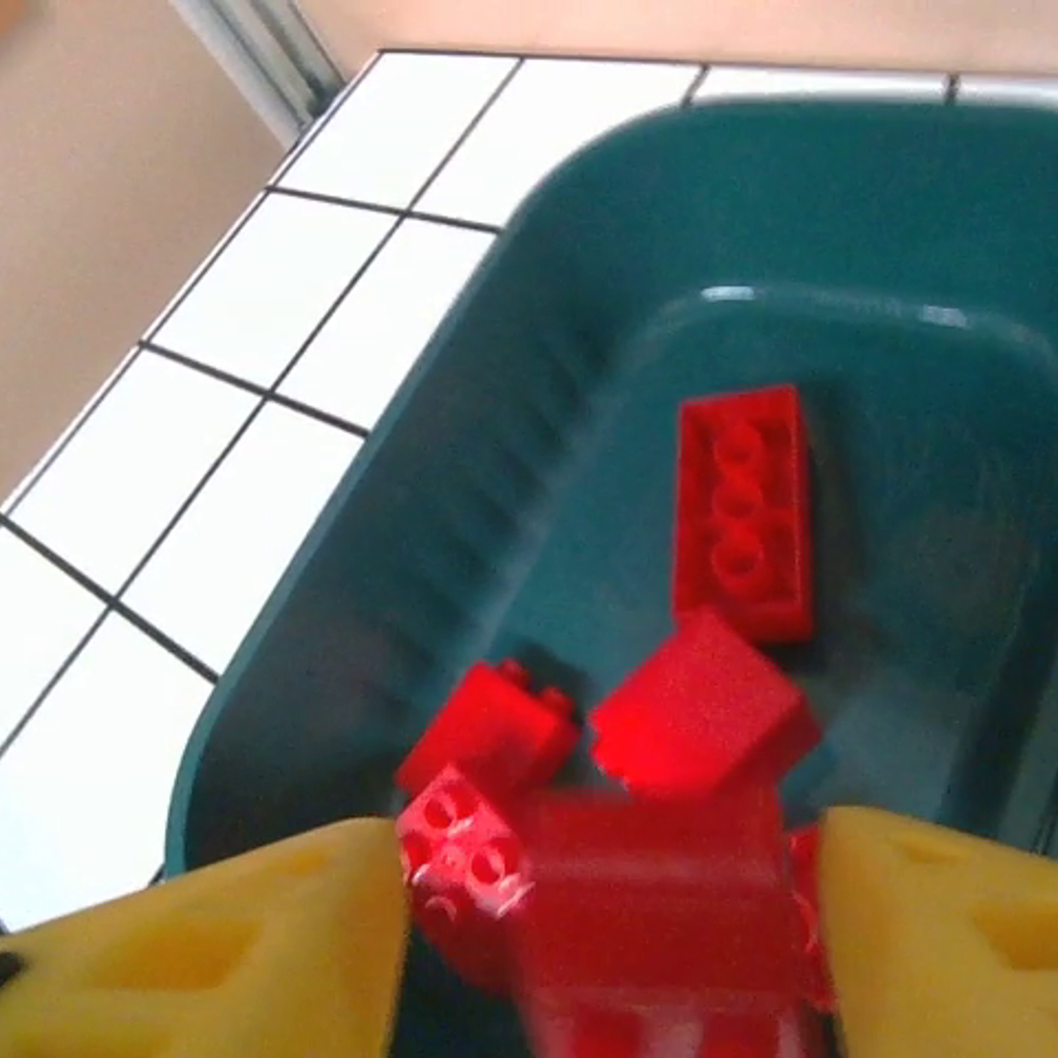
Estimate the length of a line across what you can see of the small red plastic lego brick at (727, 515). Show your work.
Physical size ~ 3.3 cm
Endpoints: (677, 517), (809, 513)
Size in pixels = sqrt((809 - 677)**2 + (517 - 513)**2) = 132 px
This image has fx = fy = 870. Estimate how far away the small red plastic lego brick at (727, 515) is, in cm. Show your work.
Depth = focal length * physical size / size in pixels = 870 * 3.3 / 132 = 21.8 cm
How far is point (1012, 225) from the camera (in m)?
0.210
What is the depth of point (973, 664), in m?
0.201
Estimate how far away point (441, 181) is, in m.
0.378
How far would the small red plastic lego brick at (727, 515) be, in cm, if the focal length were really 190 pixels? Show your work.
Depth = focal length * physical size / size in pixels = 190 * 3.3 / 132 = 4.8 cm
